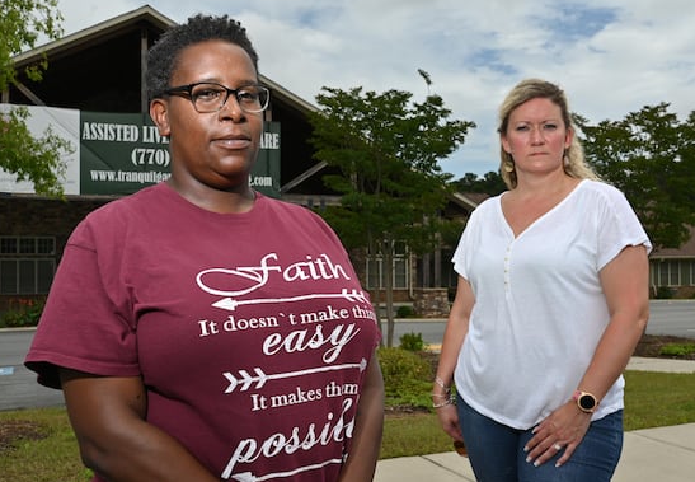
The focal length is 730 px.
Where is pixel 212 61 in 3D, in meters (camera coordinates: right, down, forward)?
(-0.30, -0.40, 1.62)

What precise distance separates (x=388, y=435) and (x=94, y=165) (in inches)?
623

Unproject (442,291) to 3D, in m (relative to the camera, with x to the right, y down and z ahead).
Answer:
(3.42, 1.82, 26.33)

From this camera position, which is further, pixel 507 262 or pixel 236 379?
pixel 507 262

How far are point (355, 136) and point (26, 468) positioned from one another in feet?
28.5

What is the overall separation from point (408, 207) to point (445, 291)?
14454 millimetres

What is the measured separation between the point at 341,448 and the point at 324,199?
21.6 metres

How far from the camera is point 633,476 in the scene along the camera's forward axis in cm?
480

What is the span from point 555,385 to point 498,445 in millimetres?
306

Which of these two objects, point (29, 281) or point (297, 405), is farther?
point (29, 281)

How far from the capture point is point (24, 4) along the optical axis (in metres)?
7.04

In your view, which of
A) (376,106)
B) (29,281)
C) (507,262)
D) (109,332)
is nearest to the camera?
(109,332)

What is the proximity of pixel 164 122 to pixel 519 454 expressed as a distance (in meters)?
1.53

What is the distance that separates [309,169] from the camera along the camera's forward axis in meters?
23.6

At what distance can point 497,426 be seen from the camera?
2419 millimetres

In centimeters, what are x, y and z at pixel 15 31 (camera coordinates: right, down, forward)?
(-314, -198, 686)

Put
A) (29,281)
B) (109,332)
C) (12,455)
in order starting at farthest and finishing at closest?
(29,281) > (12,455) > (109,332)

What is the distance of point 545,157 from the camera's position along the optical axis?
2.50 m

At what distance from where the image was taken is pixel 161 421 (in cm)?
145

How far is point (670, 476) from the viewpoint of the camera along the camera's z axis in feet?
15.8

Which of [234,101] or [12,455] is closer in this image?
[234,101]

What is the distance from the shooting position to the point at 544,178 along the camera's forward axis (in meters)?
2.52

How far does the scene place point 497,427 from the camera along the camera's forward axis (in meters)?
2.42
